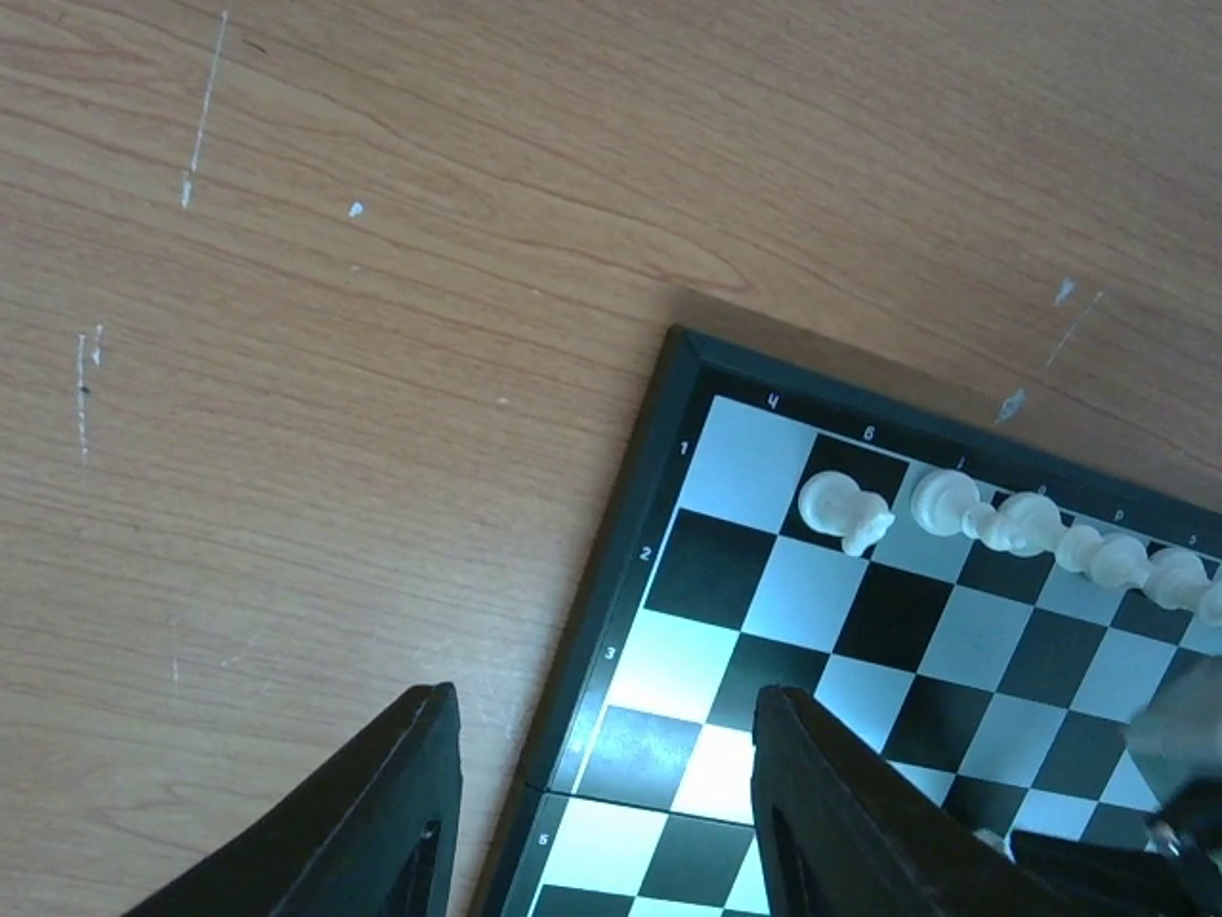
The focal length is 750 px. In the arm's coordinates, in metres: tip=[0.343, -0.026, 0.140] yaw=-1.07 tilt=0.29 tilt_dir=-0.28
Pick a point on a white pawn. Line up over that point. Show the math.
White pawn: pixel (833, 505)
Going straight down, the gripper lands at: (521, 484)
Offset right in the picture ≈ 0.083 m
Offset up in the picture ≈ -0.003 m
Picture right, in the arm's axes = (cos(yaw), sin(yaw)) = (cos(-1.07), sin(-1.07)) = (0.480, -0.877)
Picture up, in the arm's axes = (-sin(yaw), cos(yaw)) = (0.877, 0.480)
Move = offset right × picture right + offset up × picture up = 0.083 × (0.480, -0.877) + (-0.003) × (0.877, 0.480) = (0.037, -0.074) m
New position = tip + move = (0.343, -0.026) + (0.037, -0.074) = (0.380, -0.100) m
Length of the move = √(0.037² + (-0.074)²) = 0.083 m
Lined up to begin with (within 0.02 m)? 0.083 ≥ 0.02, so no
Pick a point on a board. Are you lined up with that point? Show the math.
Board: pixel (995, 673)
Going straight down, the gripper lands at: (521, 484)
Offset right in the picture ≈ 0.151 m
Offset up in the picture ≈ -0.068 m
Picture right, in the arm's axes = (cos(yaw), sin(yaw)) = (cos(-1.07), sin(-1.07)) = (0.480, -0.877)
Picture up, in the arm's axes = (-sin(yaw), cos(yaw)) = (0.877, 0.480)
Move = offset right × picture right + offset up × picture up = 0.151 × (0.480, -0.877) + (-0.068) × (0.877, 0.480) = (0.013, -0.165) m
New position = tip + move = (0.343, -0.026) + (0.013, -0.165) = (0.356, -0.191) m
Length of the move = √(0.013² + (-0.165)²) = 0.166 m
Lined up (within 0.02 m)? 0.166 ≥ 0.02, so no
